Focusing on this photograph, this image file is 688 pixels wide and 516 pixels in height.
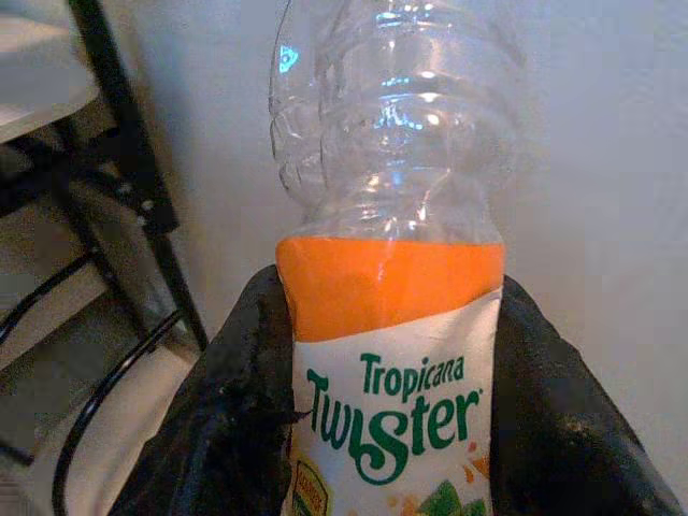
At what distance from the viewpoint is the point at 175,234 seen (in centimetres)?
67.5

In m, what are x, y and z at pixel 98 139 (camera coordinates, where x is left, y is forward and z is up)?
(0.263, 0.462, 0.123)

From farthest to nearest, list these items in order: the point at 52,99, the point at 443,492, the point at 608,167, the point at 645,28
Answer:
the point at 52,99 → the point at 608,167 → the point at 645,28 → the point at 443,492

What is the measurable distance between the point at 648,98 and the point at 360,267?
24.3 cm

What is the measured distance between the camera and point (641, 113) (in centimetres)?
23.3

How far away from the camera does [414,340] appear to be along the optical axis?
6.3cm

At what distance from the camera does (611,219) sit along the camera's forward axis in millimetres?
277

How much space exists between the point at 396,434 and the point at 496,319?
0.024 m

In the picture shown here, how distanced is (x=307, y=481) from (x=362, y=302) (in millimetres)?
31

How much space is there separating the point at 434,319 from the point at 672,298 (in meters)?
0.304

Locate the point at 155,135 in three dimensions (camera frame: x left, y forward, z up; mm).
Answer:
(225, 517, 141)

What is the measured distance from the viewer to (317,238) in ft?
0.223

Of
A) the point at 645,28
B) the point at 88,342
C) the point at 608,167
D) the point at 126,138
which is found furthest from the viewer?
the point at 88,342

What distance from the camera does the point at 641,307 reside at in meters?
0.303

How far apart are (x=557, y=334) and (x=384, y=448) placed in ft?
0.105

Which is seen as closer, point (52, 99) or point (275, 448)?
point (275, 448)

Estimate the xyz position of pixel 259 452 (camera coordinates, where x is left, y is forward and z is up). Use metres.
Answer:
(0.012, 0.062, -0.028)

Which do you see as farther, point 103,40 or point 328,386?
point 103,40

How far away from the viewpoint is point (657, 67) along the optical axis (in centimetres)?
21.7

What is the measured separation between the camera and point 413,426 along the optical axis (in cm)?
6.3

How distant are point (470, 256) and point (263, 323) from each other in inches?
1.33

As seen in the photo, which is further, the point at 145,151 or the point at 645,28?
the point at 145,151

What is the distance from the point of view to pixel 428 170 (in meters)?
0.076
